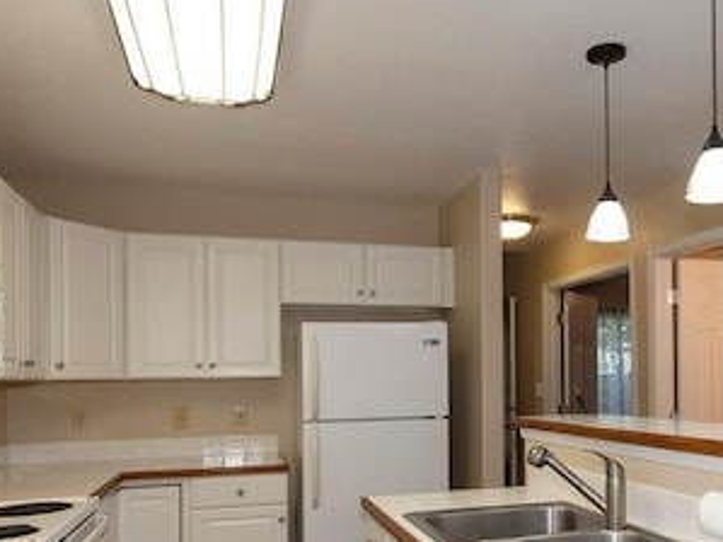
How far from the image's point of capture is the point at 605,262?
4574 mm

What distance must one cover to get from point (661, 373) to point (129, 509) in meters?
2.89

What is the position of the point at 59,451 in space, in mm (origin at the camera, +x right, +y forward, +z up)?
(-1527, 3984, -955)

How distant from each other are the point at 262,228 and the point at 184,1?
261 cm

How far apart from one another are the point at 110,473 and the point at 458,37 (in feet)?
8.05

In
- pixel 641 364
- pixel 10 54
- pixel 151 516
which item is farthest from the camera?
pixel 641 364

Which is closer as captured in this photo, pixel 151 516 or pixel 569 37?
pixel 569 37

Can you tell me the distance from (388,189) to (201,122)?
1250 millimetres

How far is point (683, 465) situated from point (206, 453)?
9.85 ft

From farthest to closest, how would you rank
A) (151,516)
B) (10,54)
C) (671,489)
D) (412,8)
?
(151,516), (10,54), (412,8), (671,489)

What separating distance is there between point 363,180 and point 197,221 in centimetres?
103

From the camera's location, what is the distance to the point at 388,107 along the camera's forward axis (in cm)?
290

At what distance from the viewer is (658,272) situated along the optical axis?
401 cm

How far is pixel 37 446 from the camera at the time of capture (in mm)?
3967

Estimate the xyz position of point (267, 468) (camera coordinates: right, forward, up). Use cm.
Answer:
(-44, 357, -98)

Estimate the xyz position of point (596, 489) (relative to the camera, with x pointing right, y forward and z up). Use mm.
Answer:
(711, 2031, -662)

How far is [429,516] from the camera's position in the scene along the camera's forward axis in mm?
2013

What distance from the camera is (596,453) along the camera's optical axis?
195 centimetres

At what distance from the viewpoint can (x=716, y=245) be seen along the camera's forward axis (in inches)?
141

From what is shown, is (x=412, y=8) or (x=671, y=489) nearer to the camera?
(x=671, y=489)

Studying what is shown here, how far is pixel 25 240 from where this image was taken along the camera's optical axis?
3294mm

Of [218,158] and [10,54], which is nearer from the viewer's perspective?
[10,54]

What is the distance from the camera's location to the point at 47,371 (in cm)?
351
